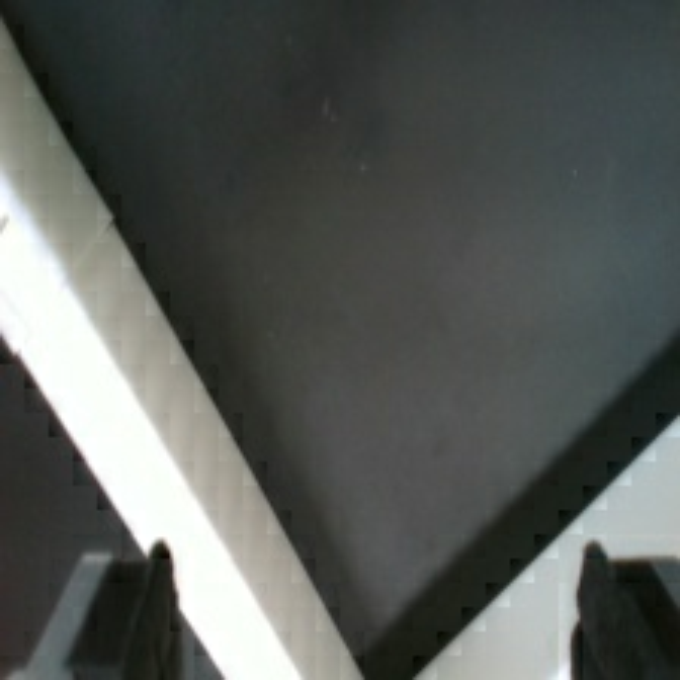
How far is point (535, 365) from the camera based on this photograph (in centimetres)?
16.5

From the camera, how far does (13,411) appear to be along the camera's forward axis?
0.537 feet

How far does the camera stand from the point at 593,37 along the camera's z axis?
0.142 meters

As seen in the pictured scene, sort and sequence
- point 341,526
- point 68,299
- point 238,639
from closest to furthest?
point 68,299 < point 238,639 < point 341,526

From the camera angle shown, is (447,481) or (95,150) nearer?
(95,150)

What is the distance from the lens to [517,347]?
6.43 inches

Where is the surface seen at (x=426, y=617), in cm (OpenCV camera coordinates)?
(3.2, 6.3, 18.9)

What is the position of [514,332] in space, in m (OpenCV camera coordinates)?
(0.057, 0.000, 0.162)

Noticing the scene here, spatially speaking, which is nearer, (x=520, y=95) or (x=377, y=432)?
(x=520, y=95)

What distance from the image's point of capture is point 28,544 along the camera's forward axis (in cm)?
17.7

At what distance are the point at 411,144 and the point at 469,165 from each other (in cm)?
1.9

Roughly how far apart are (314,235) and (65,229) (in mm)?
71

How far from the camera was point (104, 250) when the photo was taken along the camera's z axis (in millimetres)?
142

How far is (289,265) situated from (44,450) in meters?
0.095

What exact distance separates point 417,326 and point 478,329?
21 millimetres

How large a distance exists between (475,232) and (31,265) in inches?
5.05

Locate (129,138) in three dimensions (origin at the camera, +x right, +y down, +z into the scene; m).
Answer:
(-0.065, -0.033, 0.145)

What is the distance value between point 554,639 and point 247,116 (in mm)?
143

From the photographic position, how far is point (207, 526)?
0.145m

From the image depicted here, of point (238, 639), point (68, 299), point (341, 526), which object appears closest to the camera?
point (68, 299)

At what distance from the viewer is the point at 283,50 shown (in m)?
0.141

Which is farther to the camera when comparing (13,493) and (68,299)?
(13,493)

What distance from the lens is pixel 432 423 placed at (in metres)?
0.169
